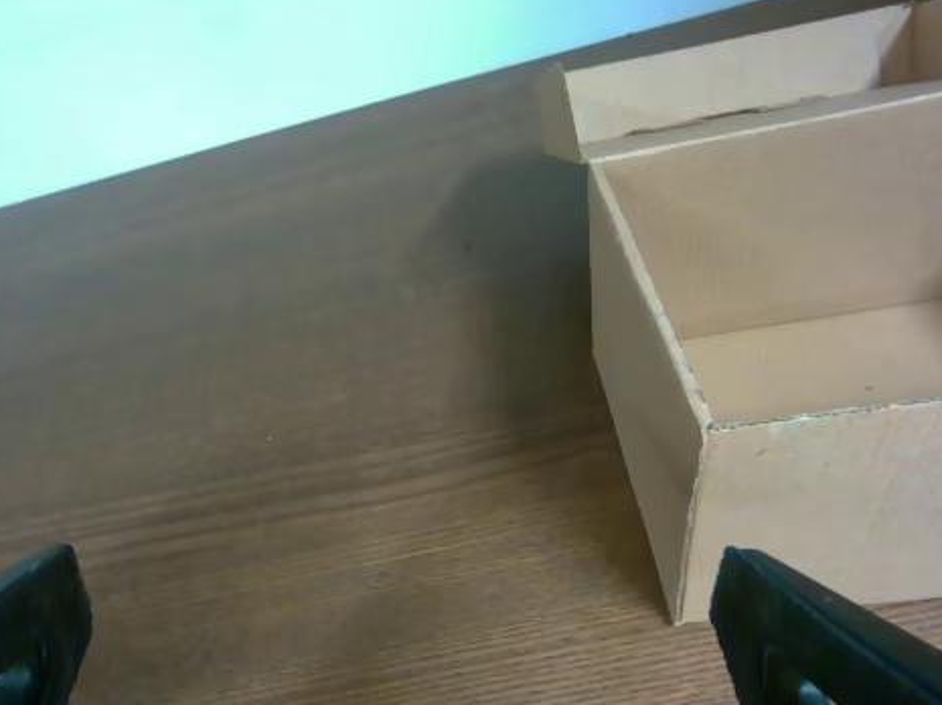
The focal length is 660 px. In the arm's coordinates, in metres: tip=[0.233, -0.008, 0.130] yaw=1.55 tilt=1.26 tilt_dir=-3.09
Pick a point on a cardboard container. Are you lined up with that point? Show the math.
Cardboard container: at (823, 157)
Going straight down, the gripper lands: below the picture
Error right in the picture ≈ 0.144 m
Error up in the picture ≈ 0.181 m
Picture right, in the arm's axes = (cos(yaw), sin(yaw)) = (cos(1.55), sin(1.55)) = (0.021, 1.000)
Picture up, in the arm's axes = (-sin(yaw), cos(yaw)) = (-1.000, 0.021)
Move = error right × picture right + error up × picture up = 0.144 × (0.021, 1.000) + 0.181 × (-1.000, 0.021) = (-0.178, 0.148) m
New position = tip + move = (0.233, -0.008) + (-0.178, 0.148) = (0.055, 0.140) m
Length of the move = √((-0.178)² + 0.148²) = 0.231 m
Lined up (within 0.02 m)? 0.231 ≥ 0.02, so no
